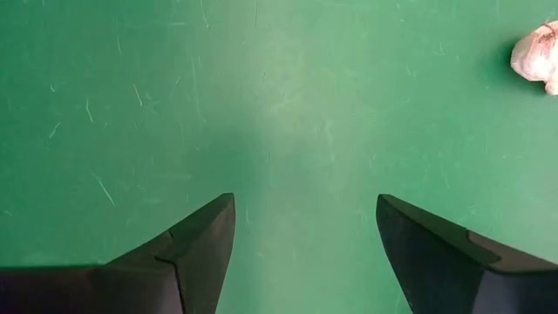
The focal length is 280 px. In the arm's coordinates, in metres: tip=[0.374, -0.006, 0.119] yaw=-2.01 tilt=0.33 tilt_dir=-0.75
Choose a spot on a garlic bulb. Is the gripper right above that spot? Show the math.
Garlic bulb: pixel (534, 62)
Spot straight below the gripper: (276, 174)
Offset right in the picture ~ 0.204 m
Offset up in the picture ~ 0.091 m
Picture right, in the arm's axes = (cos(yaw), sin(yaw)) = (cos(-2.01), sin(-2.01)) = (-0.425, -0.905)
Picture up, in the arm's axes = (-sin(yaw), cos(yaw)) = (0.905, -0.425)
Move = offset right * picture right + offset up * picture up = 0.204 * (-0.425, -0.905) + 0.091 * (0.905, -0.425) = (-0.004, -0.223) m
Goal = tip + move = (0.374, -0.006) + (-0.004, -0.223) = (0.370, -0.229) m
Distance to move = sqrt((-0.004)**2 + (-0.223)**2) = 0.223 m
Lined up (within 0.02 m)? 0.223 >= 0.02, so no
